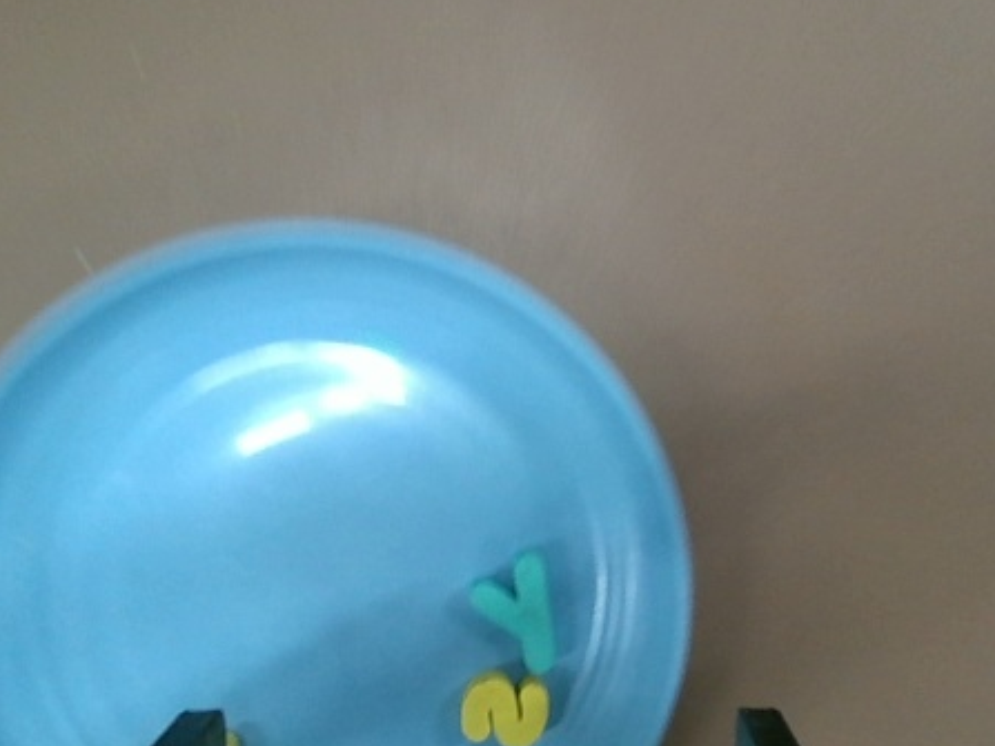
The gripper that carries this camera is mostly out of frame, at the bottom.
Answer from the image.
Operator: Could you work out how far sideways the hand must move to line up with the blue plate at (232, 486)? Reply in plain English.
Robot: Roughly 73 mm to the left for the blue plate at (232, 486).
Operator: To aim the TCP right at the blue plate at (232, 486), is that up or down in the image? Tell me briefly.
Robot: Up from the camera's view.
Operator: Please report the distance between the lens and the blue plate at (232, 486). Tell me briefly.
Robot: 234 mm from the camera.
